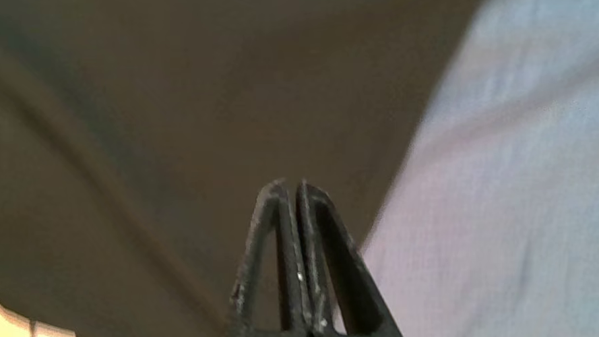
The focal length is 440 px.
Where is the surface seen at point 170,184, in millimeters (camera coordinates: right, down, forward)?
(-68, 8, 221)

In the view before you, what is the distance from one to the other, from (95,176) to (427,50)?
17.7 centimetres

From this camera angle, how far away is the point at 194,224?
0.23 metres

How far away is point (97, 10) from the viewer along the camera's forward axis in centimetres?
20.4

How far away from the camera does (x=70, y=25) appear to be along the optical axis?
0.21 metres

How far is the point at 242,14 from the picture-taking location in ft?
0.64

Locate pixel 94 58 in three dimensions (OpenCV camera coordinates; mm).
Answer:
(-103, -55, 211)

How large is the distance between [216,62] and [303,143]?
0.182ft

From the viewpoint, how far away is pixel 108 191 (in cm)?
22.8

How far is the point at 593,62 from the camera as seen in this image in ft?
0.67

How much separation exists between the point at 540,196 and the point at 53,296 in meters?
0.28

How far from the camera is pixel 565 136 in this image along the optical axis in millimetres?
215

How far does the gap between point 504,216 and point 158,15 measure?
7.77 inches

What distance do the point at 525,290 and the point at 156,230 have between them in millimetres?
200

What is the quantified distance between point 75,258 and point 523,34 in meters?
0.26

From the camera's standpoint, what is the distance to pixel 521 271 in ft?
0.78

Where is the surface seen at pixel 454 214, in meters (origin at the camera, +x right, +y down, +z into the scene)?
(0.081, 0.025, 0.237)

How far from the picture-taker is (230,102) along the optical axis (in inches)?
8.16
